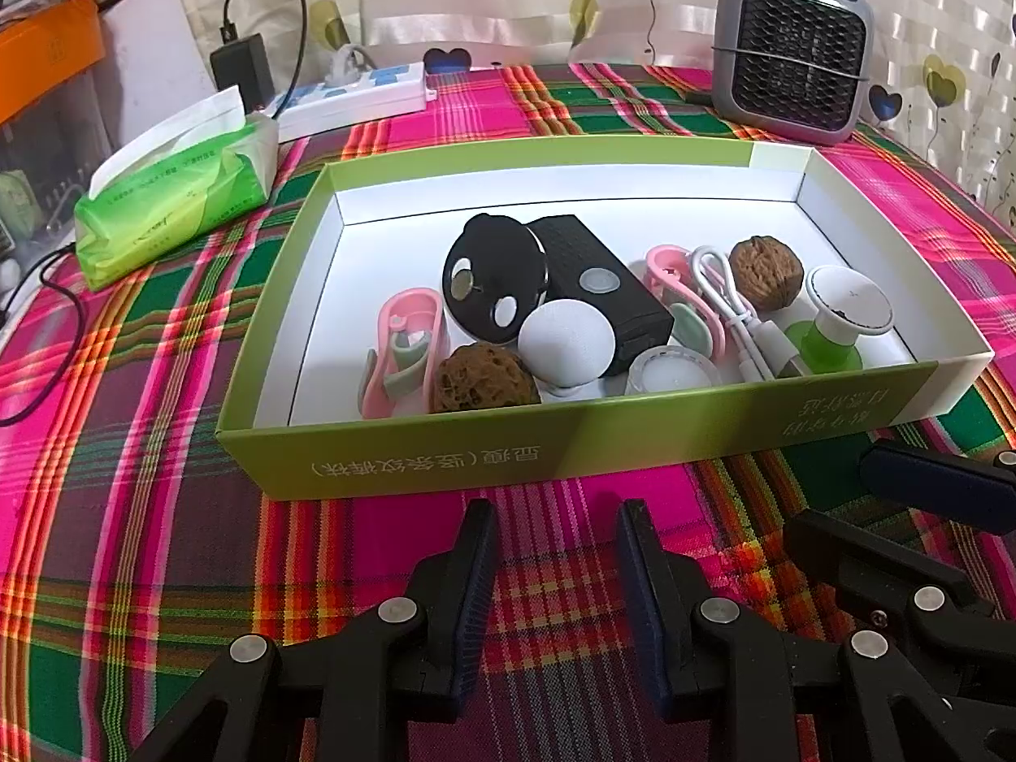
Question: Seen from the camera, does reaching the grey mini heater from its right put the hand between the green tissue pack and the grey mini heater?
Answer: no

Question: To check whether a tray fits between them, you run a ruler from the grey mini heater toward the pink clip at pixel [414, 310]. Which way in the picture does it point, right or left?
Answer: left

Question: If arms enter from the left and right edges of the photo and the nearer arm always does the grasp, should the right arm take the green tissue pack?
Answer: no

Question: Which has less clearance from the photo's bottom edge, the grey mini heater or the pink clip?
Answer: the pink clip

Question: Would the green tissue pack need a longer hook than the white egg-shaped ball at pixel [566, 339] to pull it in to the camera?
Answer: yes

